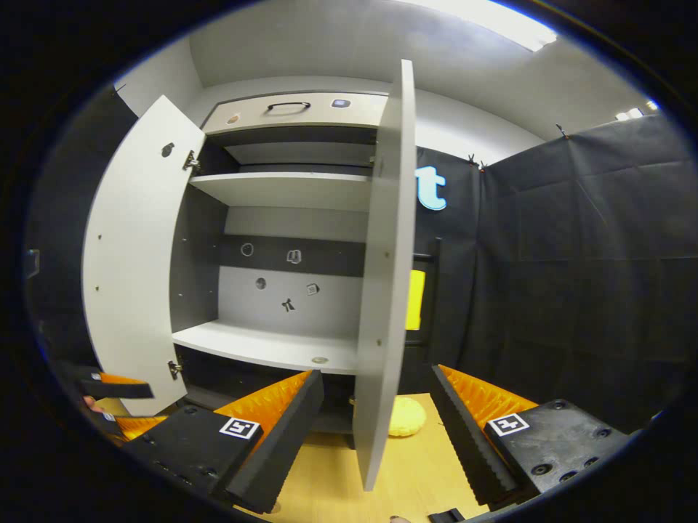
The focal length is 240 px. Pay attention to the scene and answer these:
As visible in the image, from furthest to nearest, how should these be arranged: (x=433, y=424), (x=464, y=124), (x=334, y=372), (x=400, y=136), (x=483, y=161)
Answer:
(x=464, y=124) > (x=483, y=161) > (x=433, y=424) > (x=334, y=372) > (x=400, y=136)

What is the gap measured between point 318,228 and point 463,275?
769 mm

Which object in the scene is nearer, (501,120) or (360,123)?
(360,123)

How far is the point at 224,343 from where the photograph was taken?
46.4 centimetres

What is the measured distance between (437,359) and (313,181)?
3.467 feet

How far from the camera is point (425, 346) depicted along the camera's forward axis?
100.8 cm

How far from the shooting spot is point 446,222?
1059 millimetres

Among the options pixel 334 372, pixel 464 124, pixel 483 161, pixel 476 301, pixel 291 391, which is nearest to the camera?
pixel 291 391

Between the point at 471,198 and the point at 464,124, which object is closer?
the point at 471,198

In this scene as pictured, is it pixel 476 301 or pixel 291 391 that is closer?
pixel 291 391

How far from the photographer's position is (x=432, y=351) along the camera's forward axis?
3.308 ft

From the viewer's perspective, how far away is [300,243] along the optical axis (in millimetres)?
661

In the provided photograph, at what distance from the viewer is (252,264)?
658 millimetres

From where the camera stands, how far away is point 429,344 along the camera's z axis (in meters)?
1.005

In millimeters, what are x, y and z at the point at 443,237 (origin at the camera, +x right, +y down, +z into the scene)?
(456, -133, 1052)

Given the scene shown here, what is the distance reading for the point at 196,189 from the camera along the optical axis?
50.7 cm

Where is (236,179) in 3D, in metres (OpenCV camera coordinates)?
(-0.270, -0.219, 0.475)

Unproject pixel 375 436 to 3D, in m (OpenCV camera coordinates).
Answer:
(0.019, 0.183, 0.156)

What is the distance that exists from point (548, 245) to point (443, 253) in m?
0.503

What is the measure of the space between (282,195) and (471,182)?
3.434ft

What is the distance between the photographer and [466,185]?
109.5 centimetres

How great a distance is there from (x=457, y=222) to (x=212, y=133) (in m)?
1.116

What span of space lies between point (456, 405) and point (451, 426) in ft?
0.047
